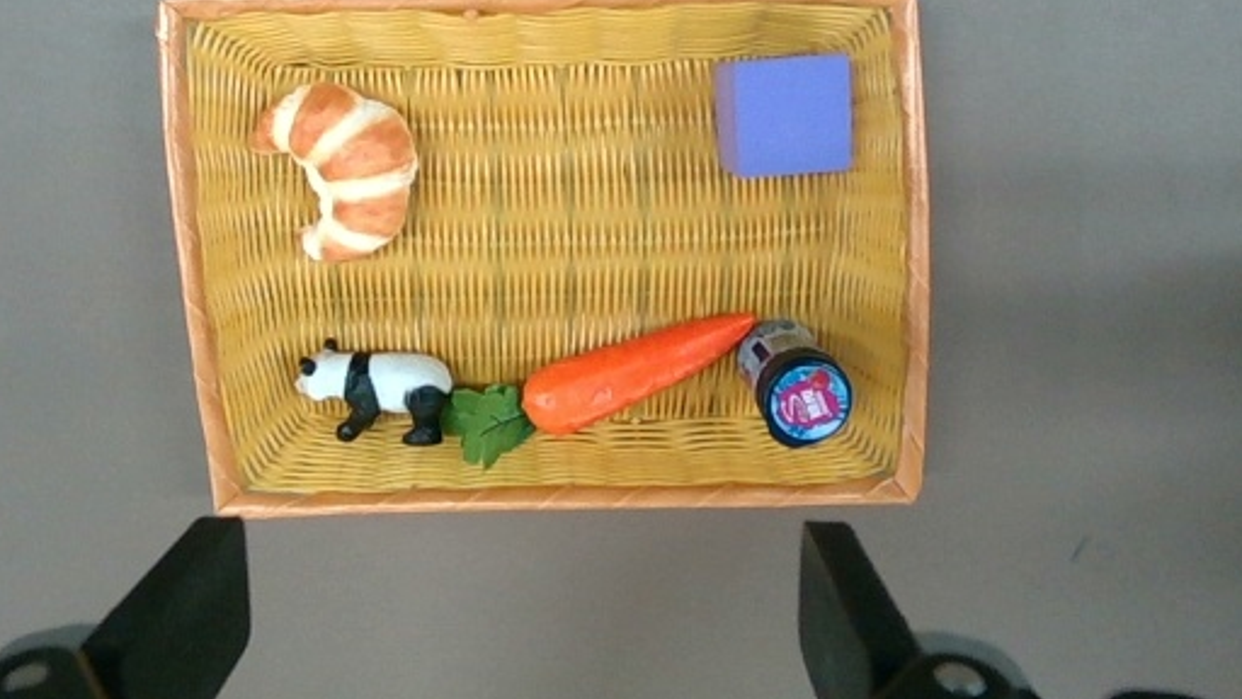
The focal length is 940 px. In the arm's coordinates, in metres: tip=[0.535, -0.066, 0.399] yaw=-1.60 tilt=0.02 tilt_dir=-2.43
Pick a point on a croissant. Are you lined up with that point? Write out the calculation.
Croissant: at (350, 144)
Where the gripper would land: (556, 258)
Error right in the picture ≈ -0.107 m
Error up in the picture ≈ 0.070 m
Picture right, in the arm's axes = (cos(yaw), sin(yaw)) = (cos(-1.60), sin(-1.60)) = (-0.029, -1.000)
Picture up, in the arm's axes = (-sin(yaw), cos(yaw)) = (1.000, -0.029)
Move = error right × picture right + error up × picture up = -0.107 × (-0.029, -1.000) + 0.070 × (1.000, -0.029) = (0.073, 0.105) m
New position = tip + move = (0.535, -0.066) + (0.073, 0.105) = (0.608, 0.039) m
Distance to move = √(0.073² + 0.105²) = 0.128 m
Lined up (within 0.02 m)? 0.128 ≥ 0.02, so no
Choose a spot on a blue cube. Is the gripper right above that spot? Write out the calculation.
Blue cube: at (782, 108)
Where the gripper would land: (556, 258)
Error right in the picture ≈ 0.119 m
Error up in the picture ≈ 0.085 m
Picture right, in the arm's axes = (cos(yaw), sin(yaw)) = (cos(-1.60), sin(-1.60)) = (-0.029, -1.000)
Picture up, in the arm's axes = (-sin(yaw), cos(yaw)) = (1.000, -0.029)
Move = error right × picture right + error up × picture up = 0.119 × (-0.029, -1.000) + 0.085 × (1.000, -0.029) = (0.082, -0.121) m
New position = tip + move = (0.535, -0.066) + (0.082, -0.121) = (0.617, -0.187) m
Distance to move = √(0.082² + (-0.121)²) = 0.146 m
Lined up (within 0.02 m)? 0.146 ≥ 0.02, so no
